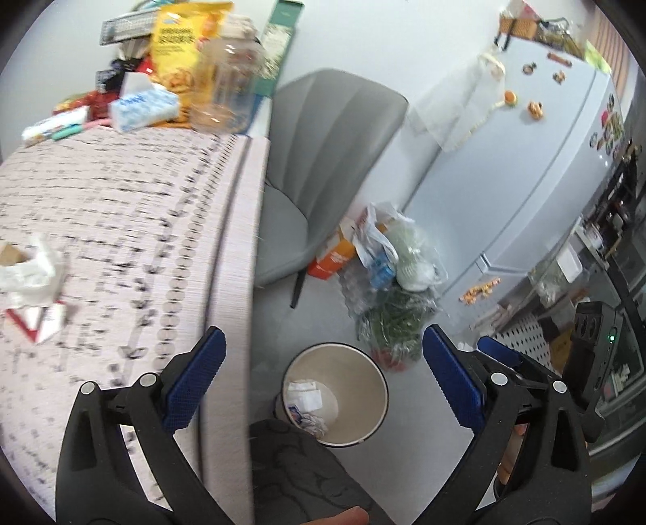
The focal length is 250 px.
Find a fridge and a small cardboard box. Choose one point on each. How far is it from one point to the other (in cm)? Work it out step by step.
Fridge: pixel (494, 203), depth ≈ 68.1 cm
Small cardboard box: pixel (337, 250), depth ≈ 106.7 cm
Gap across the image ≈ 54.2 cm
Depth gap = 106.7 - 68.1 = 38.6 cm
Distance = √(gap across the image² + depth gap²) = √(54.2² + 38.6²) = 66.5 cm
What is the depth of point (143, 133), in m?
0.316
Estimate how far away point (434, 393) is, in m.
0.984
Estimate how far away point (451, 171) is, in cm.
86.6
